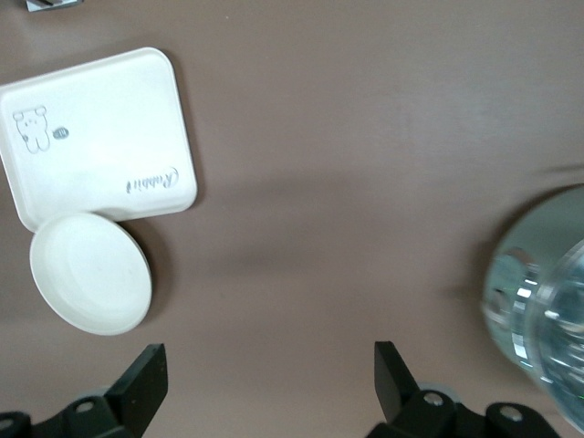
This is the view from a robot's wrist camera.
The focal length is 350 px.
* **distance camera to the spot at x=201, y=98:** 18 in.
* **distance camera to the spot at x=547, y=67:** 15 in.
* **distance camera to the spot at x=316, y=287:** 19 in.
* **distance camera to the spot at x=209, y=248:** 20 in.
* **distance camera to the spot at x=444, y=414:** 4 in.
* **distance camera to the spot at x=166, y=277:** 21 in.
